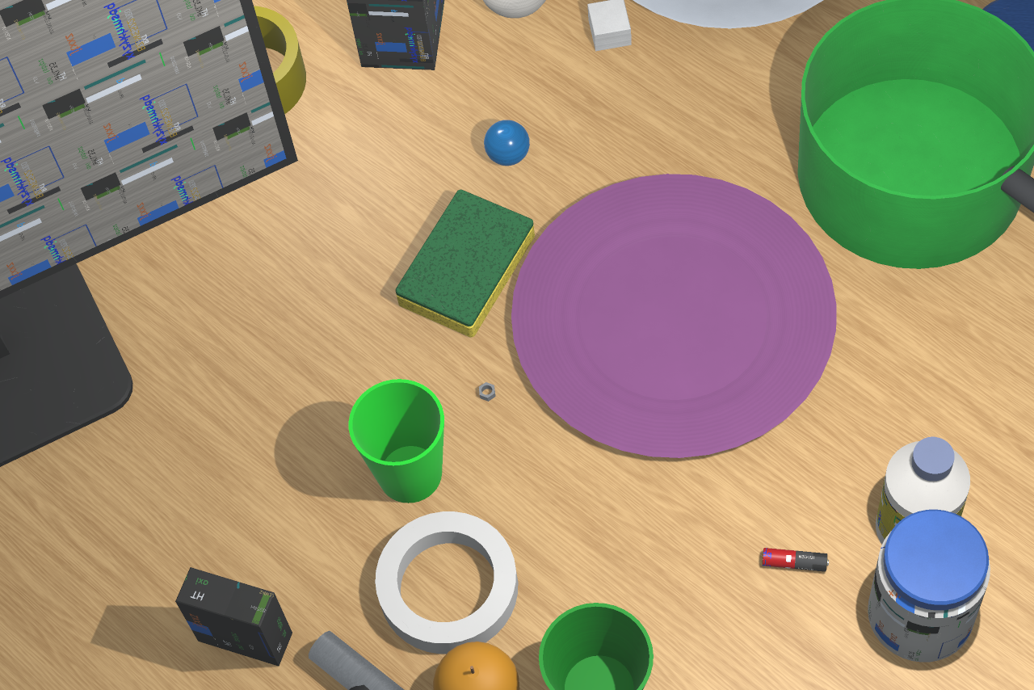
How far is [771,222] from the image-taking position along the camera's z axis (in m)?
1.789

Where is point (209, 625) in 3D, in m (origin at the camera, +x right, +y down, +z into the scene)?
(-0.234, 0.214, 1.608)

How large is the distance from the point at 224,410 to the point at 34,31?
40.6 centimetres

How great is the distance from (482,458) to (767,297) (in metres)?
0.275

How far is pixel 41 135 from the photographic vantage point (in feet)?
5.110

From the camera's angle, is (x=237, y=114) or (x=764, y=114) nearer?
(x=237, y=114)

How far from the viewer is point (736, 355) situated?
1741 millimetres

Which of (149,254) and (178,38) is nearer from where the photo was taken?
(178,38)

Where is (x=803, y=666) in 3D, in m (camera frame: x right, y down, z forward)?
(0.219, 0.246, 1.616)

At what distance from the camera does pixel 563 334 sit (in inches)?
69.14

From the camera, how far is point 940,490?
155.8 cm

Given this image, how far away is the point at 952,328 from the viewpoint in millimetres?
1744

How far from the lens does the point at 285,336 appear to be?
178.2 cm

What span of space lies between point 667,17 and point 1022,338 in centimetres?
42.8

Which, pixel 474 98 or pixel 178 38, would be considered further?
pixel 474 98

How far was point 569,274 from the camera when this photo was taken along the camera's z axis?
1.782m

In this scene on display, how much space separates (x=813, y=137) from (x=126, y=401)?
23.89 inches

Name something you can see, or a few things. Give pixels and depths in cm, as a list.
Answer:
- sponge [465, 262]: 177.5 cm
- block [609, 24]: 188.2 cm
